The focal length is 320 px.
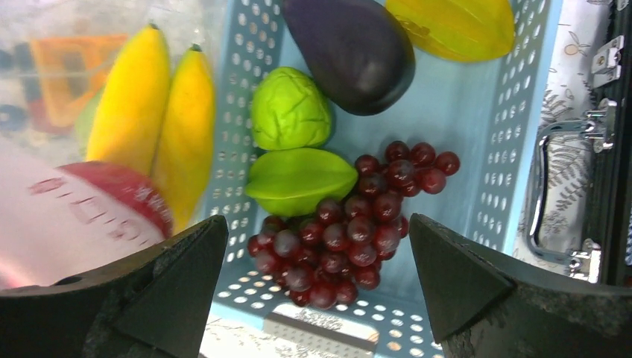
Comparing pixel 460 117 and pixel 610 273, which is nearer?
pixel 610 273

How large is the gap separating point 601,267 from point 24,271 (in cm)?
31.2

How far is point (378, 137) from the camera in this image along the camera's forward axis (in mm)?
286

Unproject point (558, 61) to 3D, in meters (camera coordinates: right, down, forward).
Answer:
(0.186, -0.094, 0.247)

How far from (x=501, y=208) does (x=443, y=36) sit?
4.98 inches

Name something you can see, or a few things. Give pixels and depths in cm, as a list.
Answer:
- dark grapes [343,232]: 23.6 cm
- basket [462,118]: 26.6 cm
- dark purple eggplant [349,41]: 21.9 cm

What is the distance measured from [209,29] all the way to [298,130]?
6.96 inches

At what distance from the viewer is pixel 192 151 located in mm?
214

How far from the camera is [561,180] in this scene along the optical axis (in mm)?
248

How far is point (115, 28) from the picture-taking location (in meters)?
0.365

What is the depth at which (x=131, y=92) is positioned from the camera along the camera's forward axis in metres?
0.192

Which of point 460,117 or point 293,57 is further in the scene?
point 293,57

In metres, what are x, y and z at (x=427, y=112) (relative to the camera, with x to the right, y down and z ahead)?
(0.092, -0.060, 0.273)

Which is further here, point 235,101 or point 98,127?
point 235,101

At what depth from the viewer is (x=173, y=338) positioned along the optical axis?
0.096m

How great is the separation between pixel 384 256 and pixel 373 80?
132 millimetres

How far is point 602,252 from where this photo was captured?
0.696 feet

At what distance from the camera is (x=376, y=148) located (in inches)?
11.26
